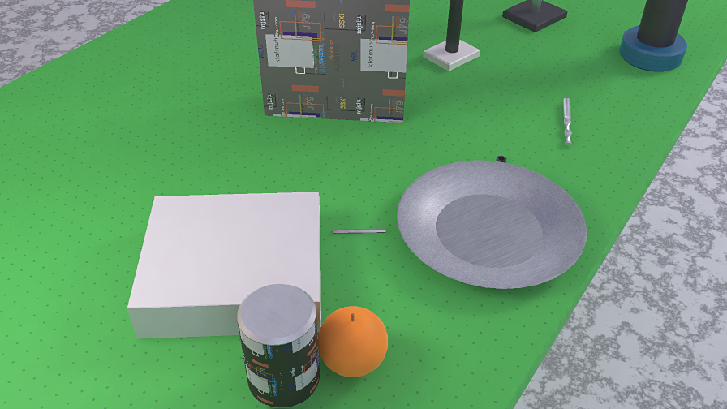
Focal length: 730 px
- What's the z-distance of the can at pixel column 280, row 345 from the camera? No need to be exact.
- 66cm.
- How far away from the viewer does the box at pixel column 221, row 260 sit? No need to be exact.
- 81cm.
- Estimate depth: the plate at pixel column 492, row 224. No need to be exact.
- 93cm.
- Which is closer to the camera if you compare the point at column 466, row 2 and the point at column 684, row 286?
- The point at column 466, row 2.
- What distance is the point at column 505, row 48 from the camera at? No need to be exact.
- 127cm.
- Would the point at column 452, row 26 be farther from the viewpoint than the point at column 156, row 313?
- Yes.
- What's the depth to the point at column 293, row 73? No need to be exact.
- 106cm.
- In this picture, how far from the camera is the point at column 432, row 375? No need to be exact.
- 76cm.
